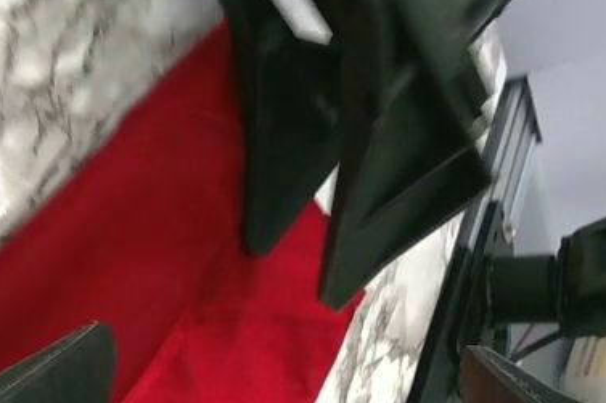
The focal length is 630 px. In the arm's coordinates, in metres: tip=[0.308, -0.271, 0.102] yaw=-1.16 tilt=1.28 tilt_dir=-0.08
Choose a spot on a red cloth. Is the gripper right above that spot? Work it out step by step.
Red cloth: at (229, 339)
Spot straight below the gripper: (49, 362)
Error right in the picture ~ 0.084 m
Error up in the picture ~ 0.010 m
Picture right, in the arm's axes = (cos(yaw), sin(yaw)) = (cos(-1.16), sin(-1.16)) = (0.399, -0.917)
Picture up, in the arm's axes = (-sin(yaw), cos(yaw)) = (0.917, 0.399)
Move = error right * picture right + error up * picture up = 0.084 * (0.399, -0.917) + 0.010 * (0.917, 0.399) = (0.043, -0.073) m
Goal = tip + move = (0.308, -0.271) + (0.043, -0.073) = (0.351, -0.344) m
Distance to move = sqrt(0.043**2 + (-0.073)**2) = 0.085 m
Lined up (within 0.02 m)? 0.085 >= 0.02, so no
